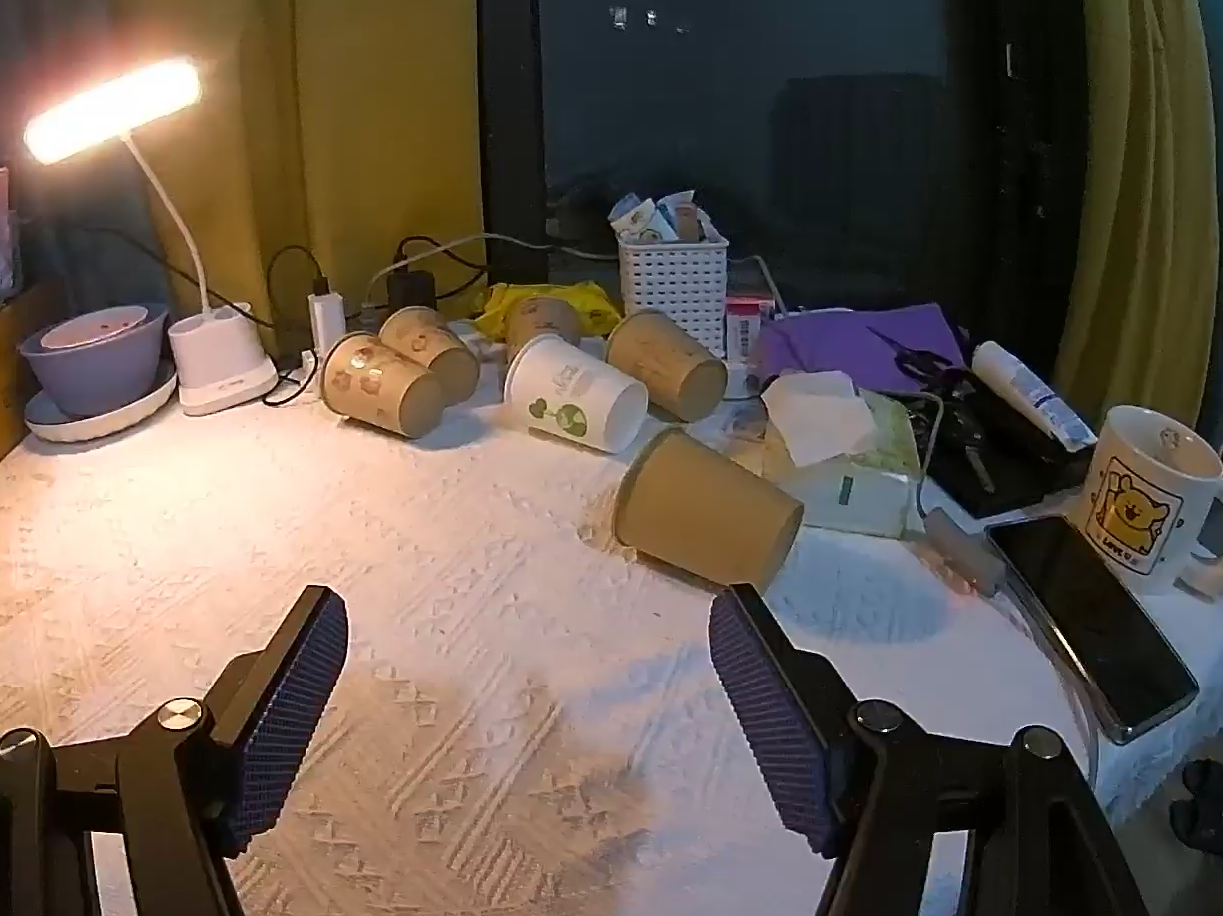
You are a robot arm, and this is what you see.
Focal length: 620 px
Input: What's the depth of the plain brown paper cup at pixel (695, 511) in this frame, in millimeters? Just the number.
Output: 279
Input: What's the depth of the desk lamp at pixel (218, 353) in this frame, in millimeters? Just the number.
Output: 558
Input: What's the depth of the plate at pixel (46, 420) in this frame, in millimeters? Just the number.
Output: 468
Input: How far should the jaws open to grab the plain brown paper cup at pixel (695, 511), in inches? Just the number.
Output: 2.3
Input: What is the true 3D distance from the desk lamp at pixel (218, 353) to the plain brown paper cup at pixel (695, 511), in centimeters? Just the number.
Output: 49.2
